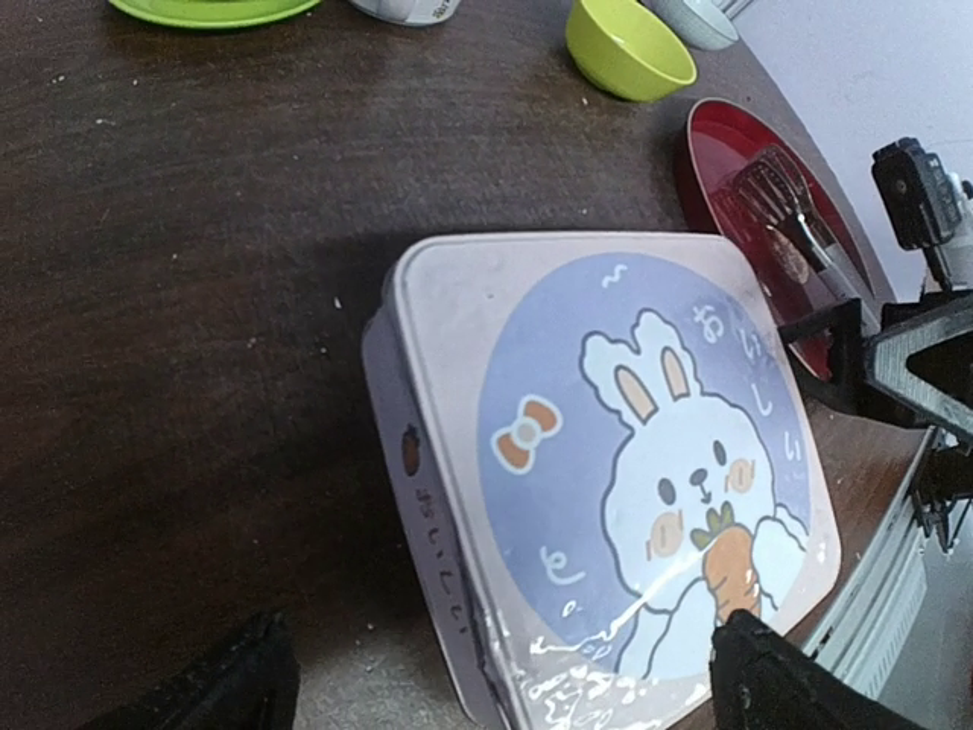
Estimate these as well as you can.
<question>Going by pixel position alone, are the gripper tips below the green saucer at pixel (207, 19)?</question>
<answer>Yes</answer>
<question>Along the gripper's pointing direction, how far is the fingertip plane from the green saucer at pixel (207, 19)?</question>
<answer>Approx. 0.194 metres</answer>
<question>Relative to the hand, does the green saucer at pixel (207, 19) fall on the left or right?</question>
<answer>Left</answer>
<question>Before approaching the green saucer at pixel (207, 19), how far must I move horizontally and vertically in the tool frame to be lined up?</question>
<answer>0.159 metres to the left, 0.182 metres up</answer>
